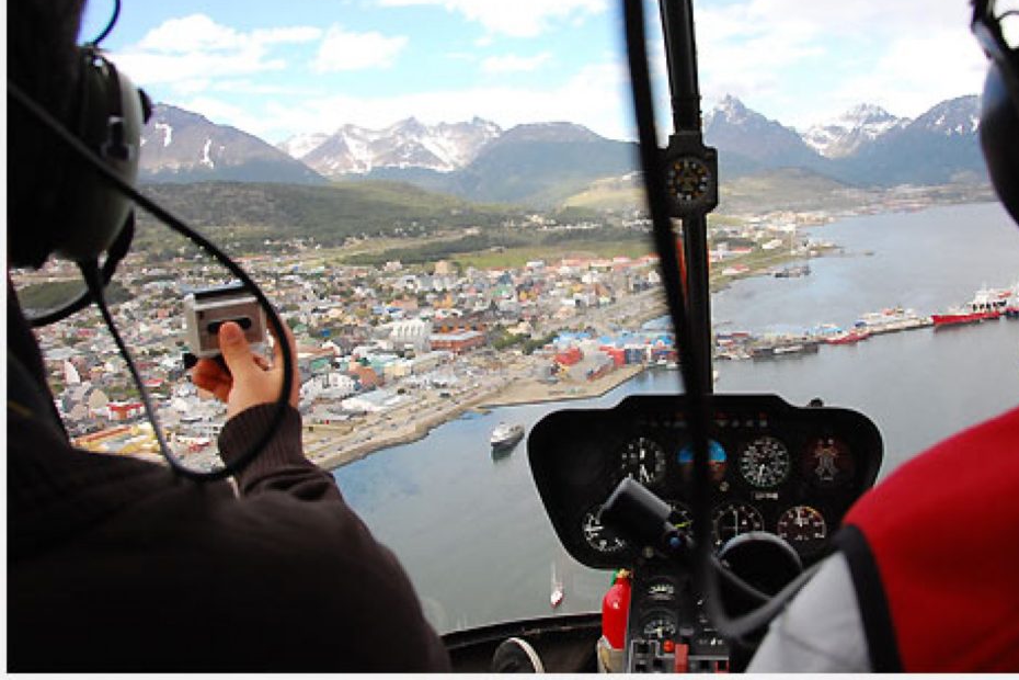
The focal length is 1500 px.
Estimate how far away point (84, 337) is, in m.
1.53
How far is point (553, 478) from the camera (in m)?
1.86
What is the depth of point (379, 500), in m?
1.82
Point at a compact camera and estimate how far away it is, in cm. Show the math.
Pixel: (218, 314)
Edges: (187, 326), (261, 307)
Apparent size = sqrt((261 - 187)^2 + (326 - 307)^2) = 76 px
Actual size ≈ 6.4 cm
Depth = focal length * actual size / apparent size = 1500 * 6.4 / 76 = 126.3 cm
